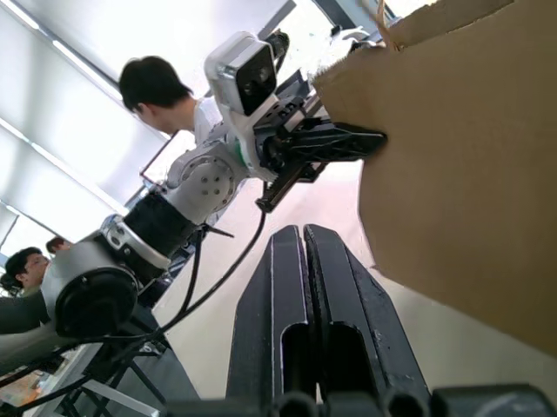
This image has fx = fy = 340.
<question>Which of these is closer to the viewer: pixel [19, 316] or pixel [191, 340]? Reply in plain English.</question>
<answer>It looks like pixel [19, 316] is nearer.</answer>
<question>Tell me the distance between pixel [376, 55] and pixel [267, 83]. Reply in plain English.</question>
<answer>Roughly 97 mm.</answer>
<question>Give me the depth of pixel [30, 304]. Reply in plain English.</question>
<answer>About 277 mm.</answer>
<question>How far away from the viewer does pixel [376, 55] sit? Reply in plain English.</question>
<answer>I'd estimate 165 mm.</answer>
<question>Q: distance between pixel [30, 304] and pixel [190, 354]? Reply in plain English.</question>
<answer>Roughly 207 mm.</answer>
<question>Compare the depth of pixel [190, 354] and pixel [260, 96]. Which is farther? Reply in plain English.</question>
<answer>That's pixel [190, 354].</answer>
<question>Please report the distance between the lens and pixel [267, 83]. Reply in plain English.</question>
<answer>About 244 mm.</answer>
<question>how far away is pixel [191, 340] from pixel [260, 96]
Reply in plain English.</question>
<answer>It's about 338 mm.</answer>
